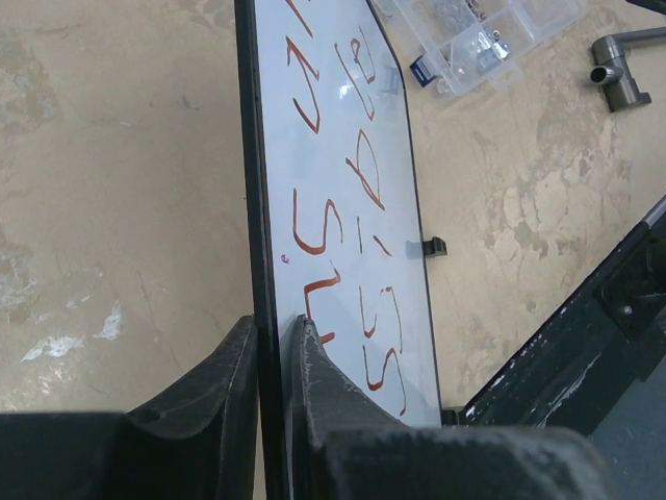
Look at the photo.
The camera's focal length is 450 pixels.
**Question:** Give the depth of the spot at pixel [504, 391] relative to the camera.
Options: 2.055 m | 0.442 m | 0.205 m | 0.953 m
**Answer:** 0.442 m

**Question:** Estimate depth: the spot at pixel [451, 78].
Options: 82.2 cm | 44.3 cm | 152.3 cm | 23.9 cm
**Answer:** 44.3 cm

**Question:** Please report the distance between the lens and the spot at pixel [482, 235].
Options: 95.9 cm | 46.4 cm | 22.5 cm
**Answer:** 46.4 cm

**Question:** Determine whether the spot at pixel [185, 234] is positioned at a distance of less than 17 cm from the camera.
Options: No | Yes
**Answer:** No

